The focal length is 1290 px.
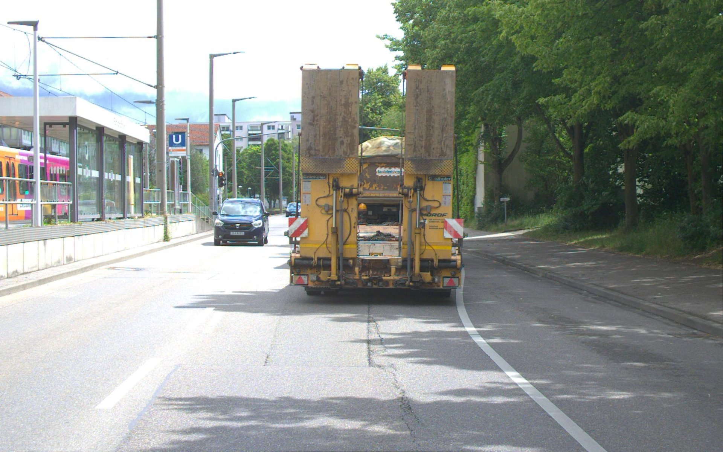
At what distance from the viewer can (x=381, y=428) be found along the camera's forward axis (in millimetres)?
8685

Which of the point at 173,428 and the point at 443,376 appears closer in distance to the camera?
the point at 173,428

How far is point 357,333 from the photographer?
15.0 metres

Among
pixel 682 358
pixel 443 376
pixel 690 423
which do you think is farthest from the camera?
pixel 682 358

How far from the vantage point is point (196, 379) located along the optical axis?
10.8m

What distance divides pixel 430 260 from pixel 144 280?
287 inches

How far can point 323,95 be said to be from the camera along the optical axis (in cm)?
1826

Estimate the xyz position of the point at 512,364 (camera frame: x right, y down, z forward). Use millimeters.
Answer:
(1456, 1351, 12266)

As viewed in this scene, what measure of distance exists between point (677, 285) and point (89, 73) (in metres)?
27.8

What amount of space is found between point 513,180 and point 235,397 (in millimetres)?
52174

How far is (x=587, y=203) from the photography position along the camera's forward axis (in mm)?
46444

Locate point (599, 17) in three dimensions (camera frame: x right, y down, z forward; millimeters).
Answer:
(4075, -3433, 21893)

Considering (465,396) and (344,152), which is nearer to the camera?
(465,396)

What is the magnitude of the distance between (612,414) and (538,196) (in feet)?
172

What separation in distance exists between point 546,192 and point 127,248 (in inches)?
1242

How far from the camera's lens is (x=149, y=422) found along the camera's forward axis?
8.69 m

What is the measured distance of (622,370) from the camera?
39.3ft

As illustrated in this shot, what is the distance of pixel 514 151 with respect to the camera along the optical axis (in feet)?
201

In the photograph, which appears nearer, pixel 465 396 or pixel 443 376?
pixel 465 396

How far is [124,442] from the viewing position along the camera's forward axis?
823 centimetres

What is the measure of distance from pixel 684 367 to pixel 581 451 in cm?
459

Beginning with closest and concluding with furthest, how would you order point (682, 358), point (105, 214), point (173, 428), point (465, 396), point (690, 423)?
point (173, 428), point (690, 423), point (465, 396), point (682, 358), point (105, 214)

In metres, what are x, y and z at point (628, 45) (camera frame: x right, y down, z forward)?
(5.45, -3.53, 26.11)
